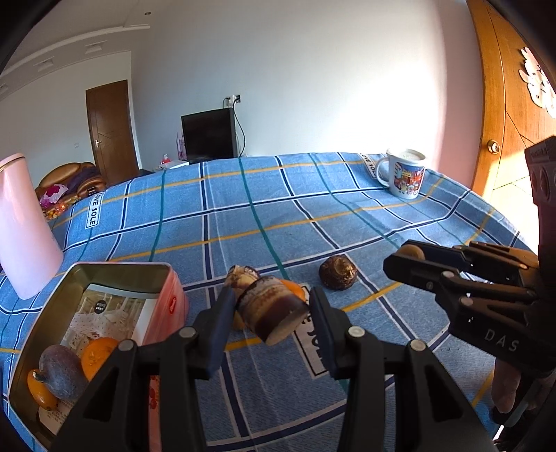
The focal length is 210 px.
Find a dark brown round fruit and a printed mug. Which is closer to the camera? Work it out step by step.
Dark brown round fruit: pixel (336, 272), depth ~ 19.7 cm
Printed mug: pixel (406, 163), depth ~ 34.9 cm
Depths: 19.7 < 34.9
Closer to the camera: dark brown round fruit
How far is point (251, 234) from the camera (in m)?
0.288
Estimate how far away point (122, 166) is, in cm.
327.3
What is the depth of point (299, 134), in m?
1.296
